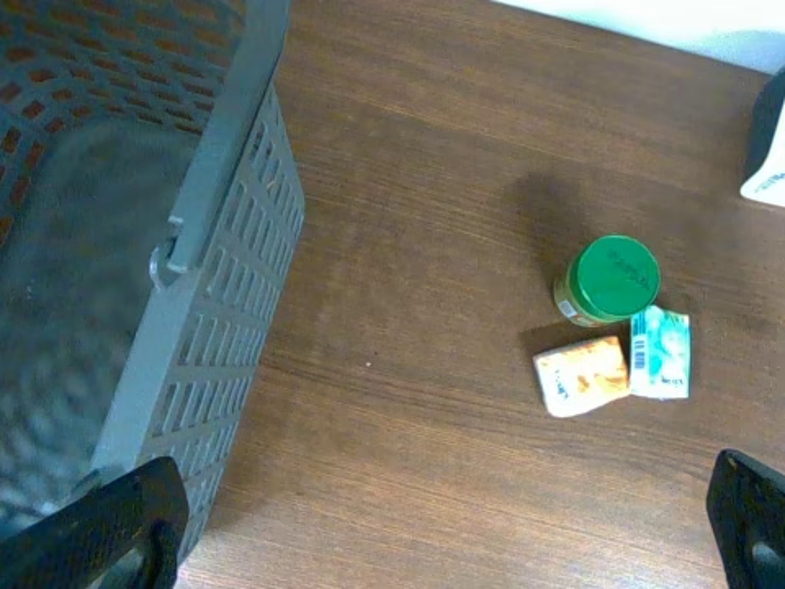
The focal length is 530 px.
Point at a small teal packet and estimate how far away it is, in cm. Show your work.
Location: (658, 326)
Endpoints: (659, 308), (659, 398)
Apparent size = 398 - 308 = 90 px
True size ≈ 7.8 cm
Distance from the camera = focal length * true size / apparent size = 530 * 7.8 / 90 = 45.9 cm
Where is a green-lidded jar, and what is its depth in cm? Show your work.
Location: (607, 287)
Endpoints: (578, 255), (635, 311)
Apparent size = sqrt((635 - 578)^2 + (311 - 255)^2) = 80 px
True size ≈ 6.3 cm
Distance from the camera = focal length * true size / apparent size = 530 * 6.3 / 80 = 41.7 cm
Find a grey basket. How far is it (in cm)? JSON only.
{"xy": [116, 198], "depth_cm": 48.5}
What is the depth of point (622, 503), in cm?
47.4
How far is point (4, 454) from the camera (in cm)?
44.2
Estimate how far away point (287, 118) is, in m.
0.52
